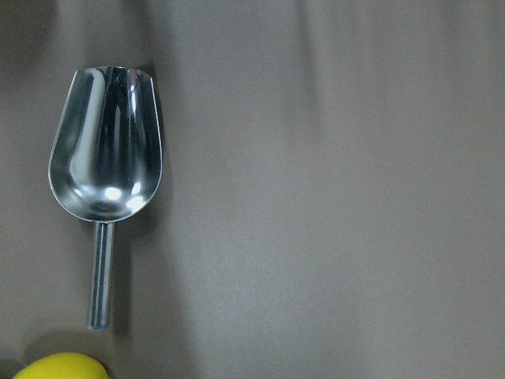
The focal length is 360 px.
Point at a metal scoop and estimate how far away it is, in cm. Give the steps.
Location: (105, 166)
Endpoints: (49, 180), (143, 207)
Apparent size = √((143 − 49)² + (207 − 180)²) = 98 px
Actual size ≈ 8.3 cm
Distance from the camera = focal length × actual size / apparent size = 360 × 8.3 / 98 = 30.5 cm
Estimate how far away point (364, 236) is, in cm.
38.6
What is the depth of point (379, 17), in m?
0.364
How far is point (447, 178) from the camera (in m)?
0.386
